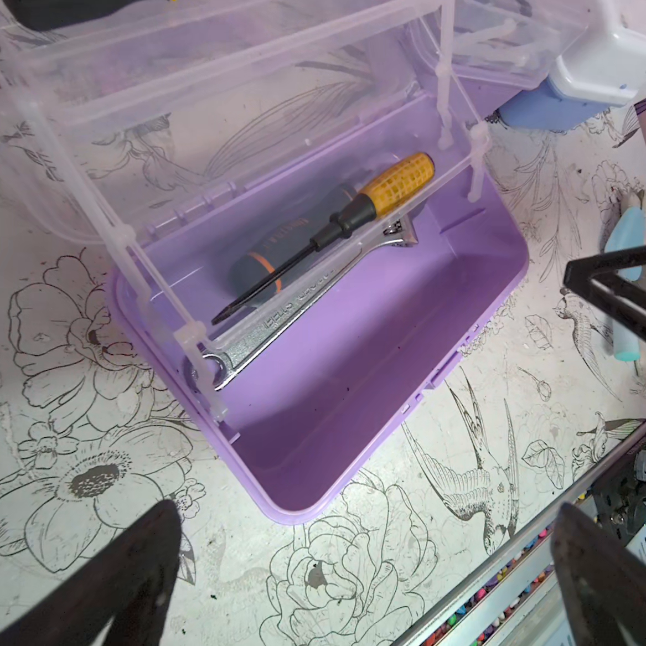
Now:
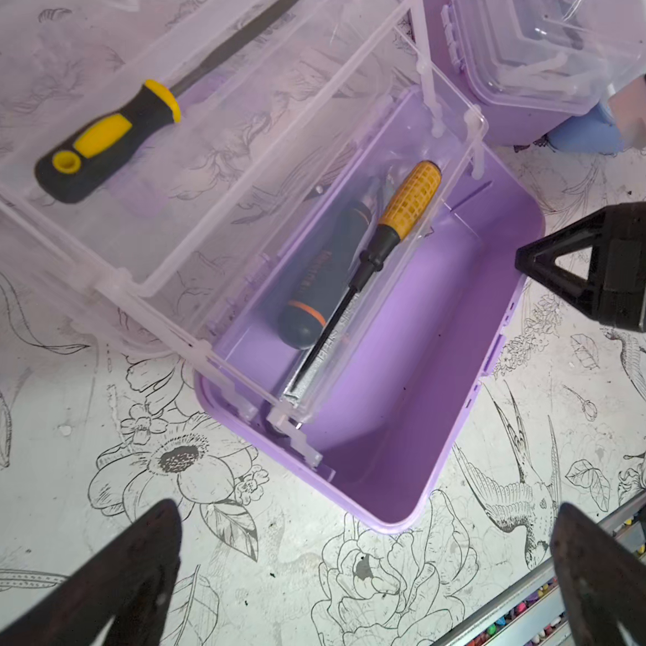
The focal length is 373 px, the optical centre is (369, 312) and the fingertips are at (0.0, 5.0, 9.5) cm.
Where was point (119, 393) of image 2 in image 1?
[14, 412]
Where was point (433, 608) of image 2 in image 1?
[391, 607]
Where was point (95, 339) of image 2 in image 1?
out of view
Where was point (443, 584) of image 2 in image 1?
[401, 581]
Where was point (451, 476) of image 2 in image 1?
[408, 469]
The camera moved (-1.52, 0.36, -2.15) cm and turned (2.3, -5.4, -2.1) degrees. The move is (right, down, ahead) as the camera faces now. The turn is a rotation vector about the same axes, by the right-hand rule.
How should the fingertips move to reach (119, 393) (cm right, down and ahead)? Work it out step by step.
Match in image 1: (14, 412)
Lens distortion: small
Without the rotation = (14, 412) rotated by (-2.3, 5.4, 2.1) degrees = (69, 408)
Disparity in x = 69 - 119 = -50 px
Pixels from centre = 69 - 369 = -300 px
Depth = (focal length * move right - pixels from centre * move ahead) / disparity = (373 * (-1.52) - (-300) * (-2.15)) / (-50) = (-566.96 - 645) / (-50) = -1211.96 / (-50) = 24.2 cm
Right of the camera ≈ -16.2 cm
Down from the camera ≈ 5.0 cm
From the fingertips = (right, down, depth) - fingertips = (-16.2, 5.0, 24.2) - (0.0, 5.0, 9.5) = (-16.2, 0.0, 14.7) cm
Between the fingers? no
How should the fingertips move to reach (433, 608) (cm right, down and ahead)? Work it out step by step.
Match in image 1: (391, 607)
Lens distortion: small
Without the rotation = (391, 607) rotated by (-2.3, 5.4, 2.1) degrees = (416, 636)
Disparity in y = 636 - 608 = 28 px
Pixels from centre = 636 - 312 = 324 px
Depth = (focal length * move down - pixels from centre * move ahead) / disparity = (373 * 0.36 - 324 * (-2.15)) / 28 = (134.28 - (-696.6)) / 28 = 830.88 / 28 = 29.7 cm
Right of the camera ≈ 5.2 cm
Down from the camera ≈ 22.1 cm
From the fingertips = (right, down, depth) - fingertips = (5.2, 22.1, 29.7) - (0.0, 5.0, 9.5) = (5.2, 17.1, 20.2) cm
Between the fingers? no
